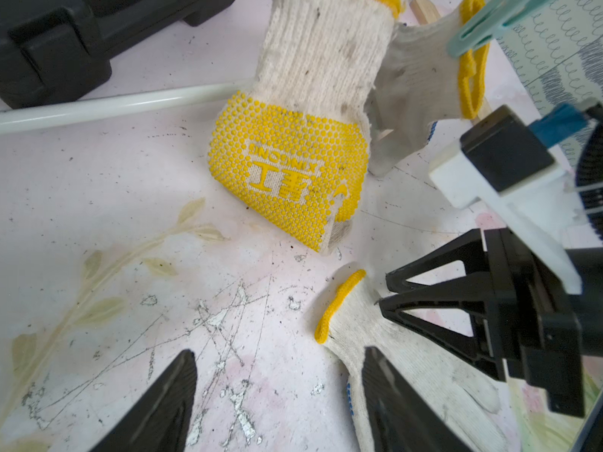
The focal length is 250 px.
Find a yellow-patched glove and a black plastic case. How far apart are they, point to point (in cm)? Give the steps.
Yellow-patched glove: pixel (288, 153), depth ≈ 16.8 cm
Black plastic case: pixel (37, 48), depth ≈ 14.9 cm
Difference in the image plane ≈ 15.8 cm
Depth difference = 16.8 - 14.9 = 1.9 cm
Straight-line distance = sqrt(difference in the image plane^2 + depth difference^2) = sqrt(15.8^2 + 1.9^2) = 15.9 cm
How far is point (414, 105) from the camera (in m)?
0.23
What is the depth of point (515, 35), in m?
0.51
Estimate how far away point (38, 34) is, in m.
0.15
